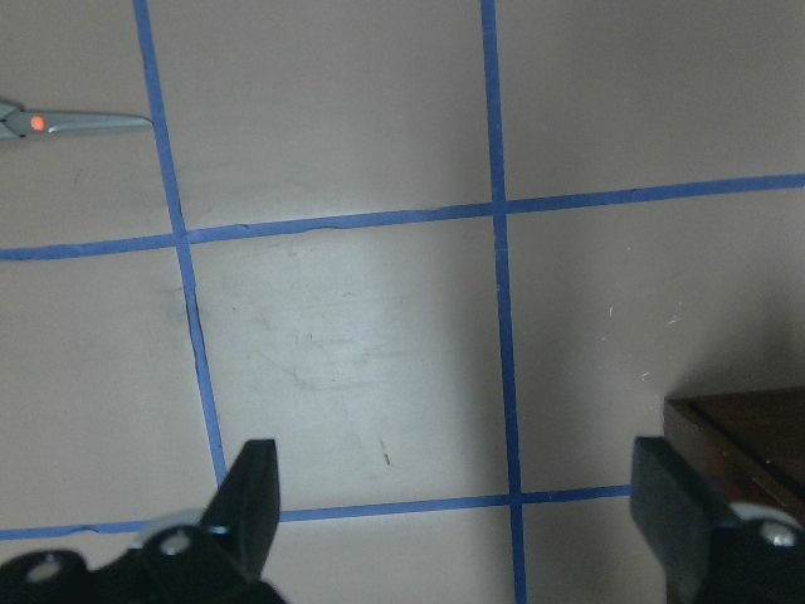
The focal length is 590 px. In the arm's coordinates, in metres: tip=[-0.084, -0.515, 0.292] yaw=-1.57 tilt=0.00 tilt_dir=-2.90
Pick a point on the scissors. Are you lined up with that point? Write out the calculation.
Scissors: pixel (18, 125)
Where the gripper would land: (436, 272)
Gap right in the picture ≈ -0.300 m
Gap up in the picture ≈ 0.112 m
Picture right, in the arm's axes = (cos(yaw), sin(yaw)) = (cos(-1.57), sin(-1.57)) = (0.001, -1.000)
Picture up, in the arm's axes = (-sin(yaw), cos(yaw)) = (1.000, 0.001)
Move = gap right × picture right + gap up × picture up = -0.300 × (0.001, -1.000) + 0.112 × (1.000, 0.001) = (0.112, 0.300) m
Goal = tip + move = (-0.084, -0.515) + (0.112, 0.300) = (0.028, -0.215) m
Distance to move = √(0.112² + 0.300²) = 0.320 m
Lined up (within 0.02 m)? 0.320 ≥ 0.02, so no
